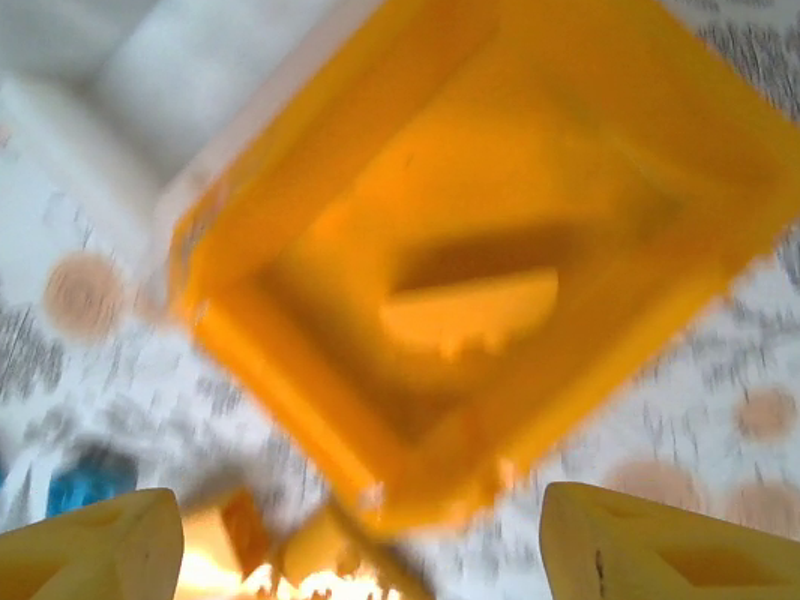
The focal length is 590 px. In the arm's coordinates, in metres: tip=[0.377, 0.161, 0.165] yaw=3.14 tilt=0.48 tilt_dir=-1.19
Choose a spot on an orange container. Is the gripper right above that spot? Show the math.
Orange container: at (305, 314)
Where the gripper would land: (427, 378)
Offset right in the picture ≈ -0.051 m
Offset up in the picture ≈ 0.027 m
Picture right, in the arm's axes = (cos(yaw), sin(yaw)) = (cos(3.14), sin(3.14)) = (-1.000, 0.002)
Picture up, in the arm's axes = (-sin(yaw), cos(yaw)) = (-0.002, -1.000)
Move = offset right × picture right + offset up × picture up = -0.051 × (-1.000, 0.002) + 0.027 × (-0.002, -1.000) = (0.051, -0.027) m
New position = tip + move = (0.377, 0.161) + (0.051, -0.027) = (0.428, 0.134) m
Distance to move = √(0.051² + (-0.027)²) = 0.058 m
Lined up (within 0.02 m)? 0.058 ≥ 0.02, so no
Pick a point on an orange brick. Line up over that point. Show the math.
Orange brick: at (470, 309)
Where the gripper would land: (427, 378)
Offset right in the picture ≈ 0.017 m
Offset up in the picture ≈ 0.029 m
Picture right, in the arm's axes = (cos(yaw), sin(yaw)) = (cos(3.14), sin(3.14)) = (-1.000, 0.002)
Picture up, in the arm's axes = (-sin(yaw), cos(yaw)) = (-0.002, -1.000)
Move = offset right × picture right + offset up × picture up = 0.017 × (-1.000, 0.002) + 0.029 × (-0.002, -1.000) = (-0.017, -0.029) m
New position = tip + move = (0.377, 0.161) + (-0.017, -0.029) = (0.360, 0.132) m
Distance to move = √((-0.017)² + (-0.029)²) = 0.034 m
Already lined up (within 0.02 m)? 0.034 ≥ 0.02, so no
